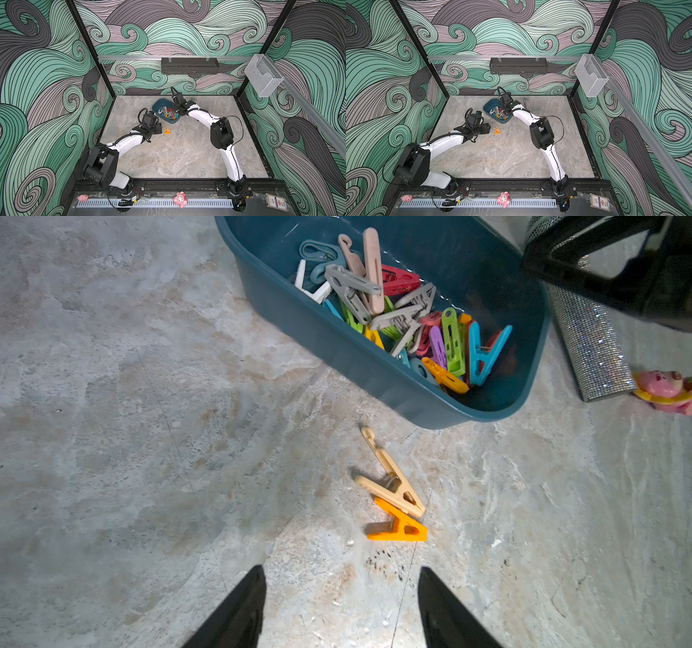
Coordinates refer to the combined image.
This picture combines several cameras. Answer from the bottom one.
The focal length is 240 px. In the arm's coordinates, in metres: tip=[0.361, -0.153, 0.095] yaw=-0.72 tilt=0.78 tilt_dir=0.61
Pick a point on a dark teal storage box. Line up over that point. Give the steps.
Dark teal storage box: pixel (337, 347)
Going straight down, the gripper lands at: (314, 544)
Error right in the image ~ 0.007 m
Error up in the image ~ 0.124 m
Image right, in the arm's axes = (cos(yaw), sin(yaw)) = (cos(-0.72), sin(-0.72)) = (0.752, -0.659)
Image up, in the arm's axes = (-sin(yaw), cos(yaw)) = (0.659, 0.752)
Move = error right * image right + error up * image up = 0.007 * (0.752, -0.659) + 0.124 * (0.659, 0.752) = (0.087, 0.089) m
Target = tip + move = (0.361, -0.153) + (0.087, 0.089) = (0.448, -0.064) m
Distance to move = sqrt(0.087**2 + 0.089**2) = 0.124 m
Lined up before the move (within 0.02 m)? 0.124 >= 0.02, so no
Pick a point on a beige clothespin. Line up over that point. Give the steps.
Beige clothespin: pixel (400, 477)
Going straight down, the gripper lands at: (314, 544)
Error right in the image ~ 0.065 m
Error up in the image ~ 0.045 m
Image right, in the arm's axes = (cos(yaw), sin(yaw)) = (cos(-0.72), sin(-0.72)) = (0.752, -0.659)
Image up, in the arm's axes = (-sin(yaw), cos(yaw)) = (0.659, 0.752)
Move = error right * image right + error up * image up = 0.065 * (0.752, -0.659) + 0.045 * (0.659, 0.752) = (0.079, -0.009) m
Target = tip + move = (0.361, -0.153) + (0.079, -0.009) = (0.440, -0.162) m
Distance to move = sqrt(0.079**2 + (-0.009)**2) = 0.080 m
Lined up before the move (within 0.02 m)? 0.080 >= 0.02, so no
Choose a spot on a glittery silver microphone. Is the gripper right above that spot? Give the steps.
Glittery silver microphone: pixel (587, 339)
Going straight down, the gripper lands at: (314, 544)
Error right in the image ~ 0.294 m
Error up in the image ~ 0.190 m
Image right, in the arm's axes = (cos(yaw), sin(yaw)) = (cos(-0.72), sin(-0.72)) = (0.752, -0.659)
Image up, in the arm's axes = (-sin(yaw), cos(yaw)) = (0.659, 0.752)
Move = error right * image right + error up * image up = 0.294 * (0.752, -0.659) + 0.190 * (0.659, 0.752) = (0.346, -0.051) m
Target = tip + move = (0.361, -0.153) + (0.346, -0.051) = (0.707, -0.204) m
Distance to move = sqrt(0.346**2 + (-0.051)**2) = 0.350 m
Lined up (within 0.02 m)? 0.350 >= 0.02, so no
